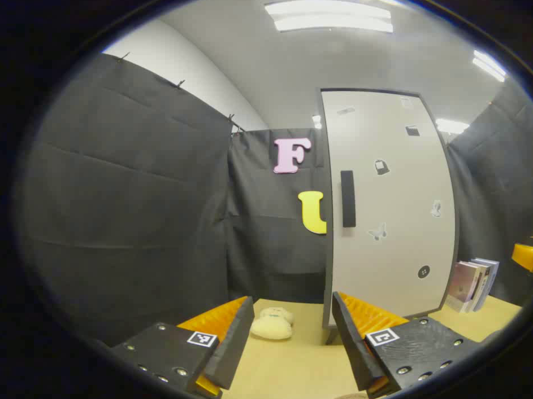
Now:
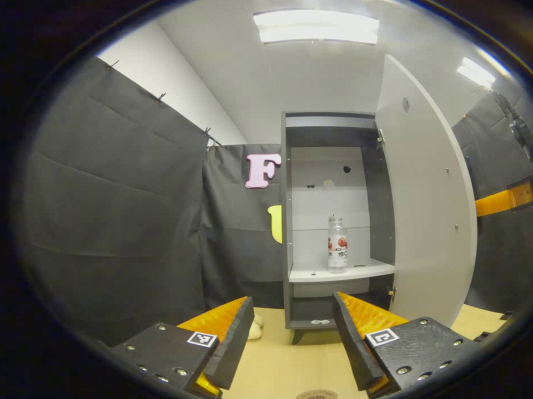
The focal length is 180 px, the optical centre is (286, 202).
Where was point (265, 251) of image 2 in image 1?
[296, 241]
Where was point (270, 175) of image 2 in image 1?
[299, 159]
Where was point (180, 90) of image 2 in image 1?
[198, 78]
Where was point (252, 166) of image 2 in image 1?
[280, 151]
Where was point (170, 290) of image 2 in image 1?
[191, 283]
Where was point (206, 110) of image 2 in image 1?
[226, 97]
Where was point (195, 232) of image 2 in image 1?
[221, 220]
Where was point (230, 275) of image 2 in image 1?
[257, 267]
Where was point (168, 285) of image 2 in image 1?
[189, 277]
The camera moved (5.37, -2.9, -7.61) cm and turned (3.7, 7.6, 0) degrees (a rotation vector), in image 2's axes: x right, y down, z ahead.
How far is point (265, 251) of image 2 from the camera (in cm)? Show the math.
Match in image 1: (296, 241)
Lens distortion: too large to triangulate
Estimated depth ≈ 117.7 cm
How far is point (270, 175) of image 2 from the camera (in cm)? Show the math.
Match in image 1: (299, 159)
Lens distortion: too large to triangulate
Estimated depth ≈ 149.8 cm
